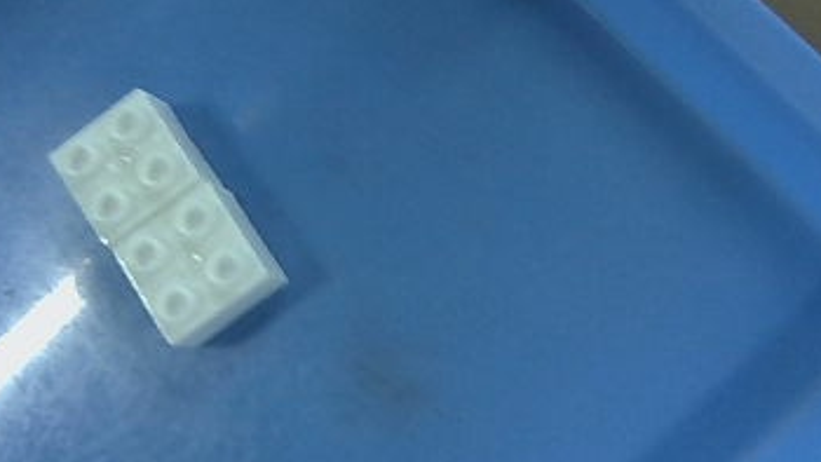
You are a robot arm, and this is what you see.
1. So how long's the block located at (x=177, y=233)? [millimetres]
70
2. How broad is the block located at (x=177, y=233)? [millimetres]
36
